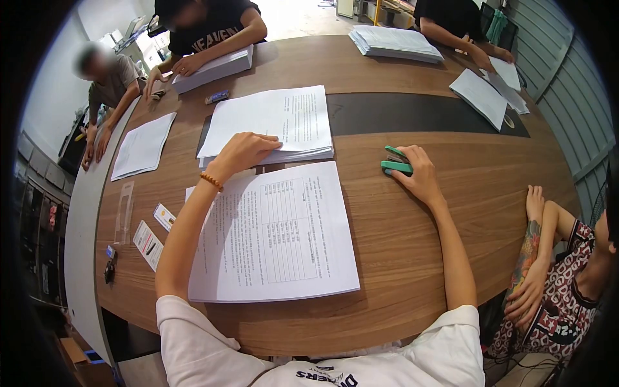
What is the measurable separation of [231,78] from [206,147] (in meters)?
0.306

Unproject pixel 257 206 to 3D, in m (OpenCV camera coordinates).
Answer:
(-0.100, 0.018, 0.321)

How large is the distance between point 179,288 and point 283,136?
350 mm

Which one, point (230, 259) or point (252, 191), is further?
point (252, 191)

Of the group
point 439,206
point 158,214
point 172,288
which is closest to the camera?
point 172,288

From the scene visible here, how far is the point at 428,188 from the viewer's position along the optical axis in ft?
1.085

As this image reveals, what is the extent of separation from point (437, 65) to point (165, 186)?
976 millimetres

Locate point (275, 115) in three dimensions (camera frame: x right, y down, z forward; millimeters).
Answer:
(-102, -191, 438)

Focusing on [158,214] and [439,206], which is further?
[158,214]

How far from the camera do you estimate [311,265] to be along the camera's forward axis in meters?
0.281

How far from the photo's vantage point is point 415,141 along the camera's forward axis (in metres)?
0.404

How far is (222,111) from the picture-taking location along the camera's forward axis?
0.452 metres

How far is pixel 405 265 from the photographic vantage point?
1.052 ft

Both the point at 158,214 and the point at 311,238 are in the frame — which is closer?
the point at 311,238

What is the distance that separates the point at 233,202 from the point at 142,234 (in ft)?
1.004

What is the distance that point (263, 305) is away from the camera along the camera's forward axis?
0.991 ft

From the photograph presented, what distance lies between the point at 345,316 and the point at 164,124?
706 mm

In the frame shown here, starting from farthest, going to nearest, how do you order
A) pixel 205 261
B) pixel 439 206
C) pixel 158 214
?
pixel 158 214, pixel 439 206, pixel 205 261

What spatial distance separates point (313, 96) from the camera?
1.480ft

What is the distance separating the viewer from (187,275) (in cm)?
22.8

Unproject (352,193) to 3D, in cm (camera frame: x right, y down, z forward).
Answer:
(6.5, -0.5, 37.6)

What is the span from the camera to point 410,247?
0.333 metres

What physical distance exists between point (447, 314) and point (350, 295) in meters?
0.179
